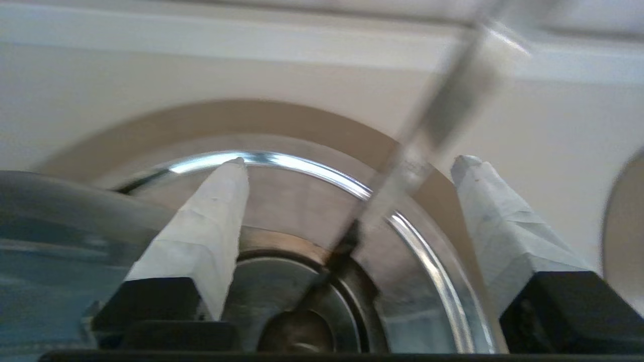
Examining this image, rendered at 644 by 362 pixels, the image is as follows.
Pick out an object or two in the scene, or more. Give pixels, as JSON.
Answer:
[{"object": "blurred rod", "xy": [422, 141]}]

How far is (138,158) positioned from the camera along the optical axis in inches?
7.01

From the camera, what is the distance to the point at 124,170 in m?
0.174

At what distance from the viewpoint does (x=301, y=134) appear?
7.75 inches

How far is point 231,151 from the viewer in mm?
186

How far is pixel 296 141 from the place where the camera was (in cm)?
18.9
